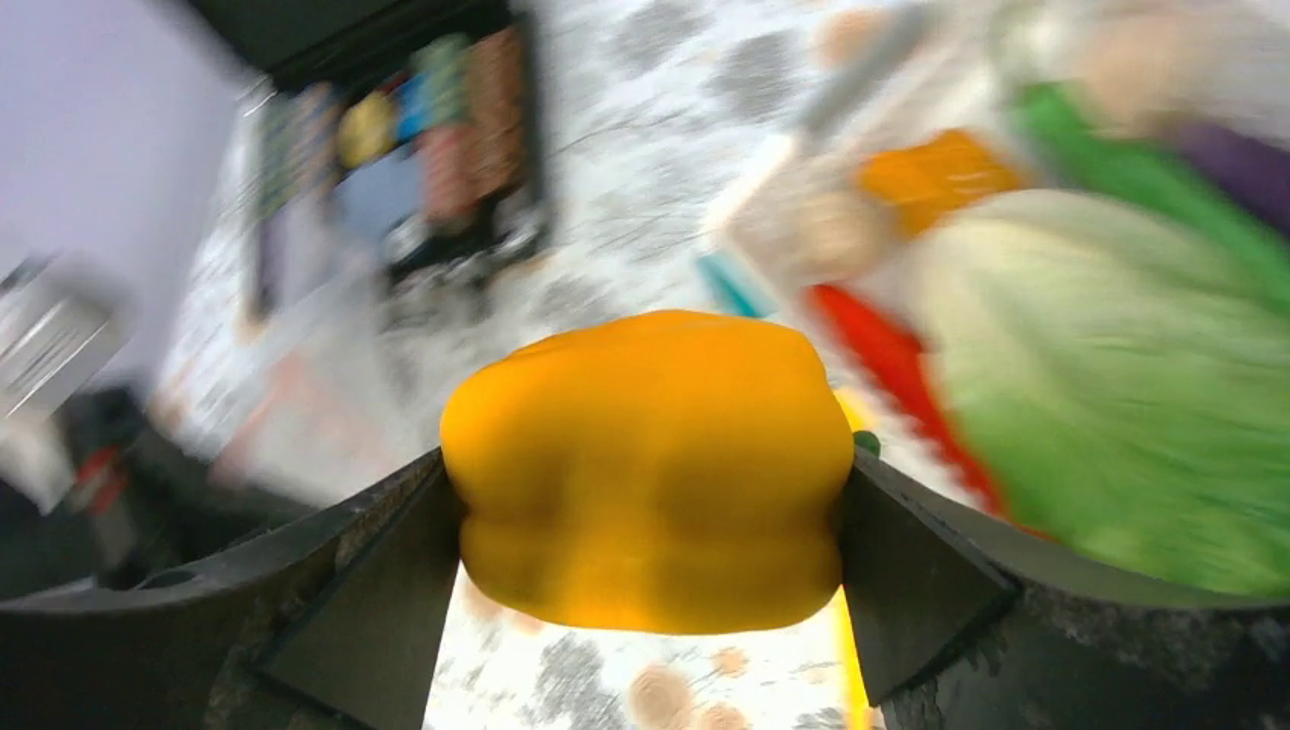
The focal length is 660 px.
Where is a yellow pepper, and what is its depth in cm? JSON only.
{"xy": [647, 441], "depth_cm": 11.1}
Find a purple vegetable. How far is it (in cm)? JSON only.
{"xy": [1234, 158], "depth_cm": 27.0}
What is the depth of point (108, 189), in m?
0.662
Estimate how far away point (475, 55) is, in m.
0.469
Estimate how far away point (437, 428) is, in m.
0.498
